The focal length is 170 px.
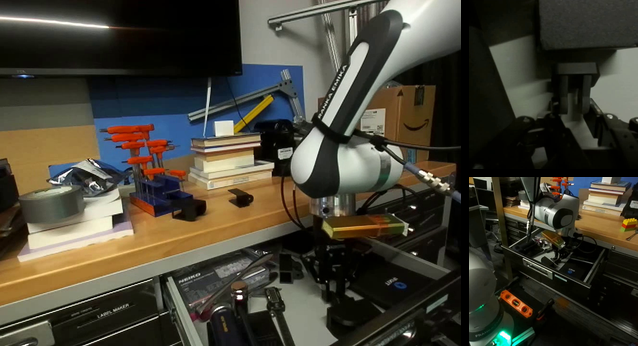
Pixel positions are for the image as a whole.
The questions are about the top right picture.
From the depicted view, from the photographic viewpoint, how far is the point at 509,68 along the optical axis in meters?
0.169

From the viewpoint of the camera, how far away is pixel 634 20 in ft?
0.436

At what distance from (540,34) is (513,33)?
5.0 centimetres

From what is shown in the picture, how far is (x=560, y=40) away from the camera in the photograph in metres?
0.128

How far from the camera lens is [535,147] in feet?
0.394

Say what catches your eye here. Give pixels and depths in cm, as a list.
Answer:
- black mount [591, 25]: 12.9 cm

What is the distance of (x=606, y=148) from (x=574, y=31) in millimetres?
82

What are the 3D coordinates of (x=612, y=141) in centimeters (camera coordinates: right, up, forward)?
(3.3, -3.2, 10.0)

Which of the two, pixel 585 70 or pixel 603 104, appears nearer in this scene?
pixel 585 70

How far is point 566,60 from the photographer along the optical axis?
0.582 feet

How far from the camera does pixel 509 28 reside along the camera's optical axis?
0.538ft

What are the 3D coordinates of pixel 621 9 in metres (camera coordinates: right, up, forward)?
(0.049, 0.055, 0.130)

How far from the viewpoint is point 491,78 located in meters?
0.148

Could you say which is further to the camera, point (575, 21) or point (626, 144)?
point (575, 21)

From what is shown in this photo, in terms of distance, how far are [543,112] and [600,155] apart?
0.095 m

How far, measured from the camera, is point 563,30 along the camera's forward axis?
12.8 cm

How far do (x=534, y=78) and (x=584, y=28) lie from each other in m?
0.072

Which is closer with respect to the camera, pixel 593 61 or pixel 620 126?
pixel 620 126
